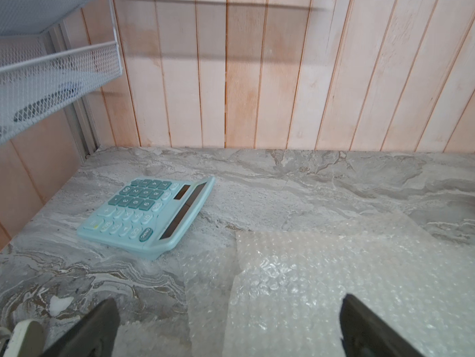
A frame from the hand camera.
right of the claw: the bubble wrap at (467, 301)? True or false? True.
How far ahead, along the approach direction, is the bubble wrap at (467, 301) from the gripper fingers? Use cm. Roughly 8.3 cm ahead of the tips.
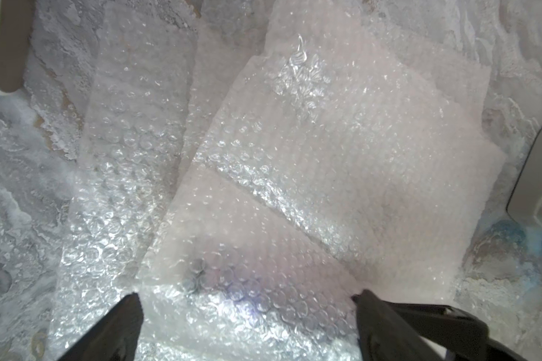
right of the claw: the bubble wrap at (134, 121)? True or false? False.
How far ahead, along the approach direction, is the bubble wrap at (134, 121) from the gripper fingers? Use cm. Roughly 9.6 cm ahead of the tips.
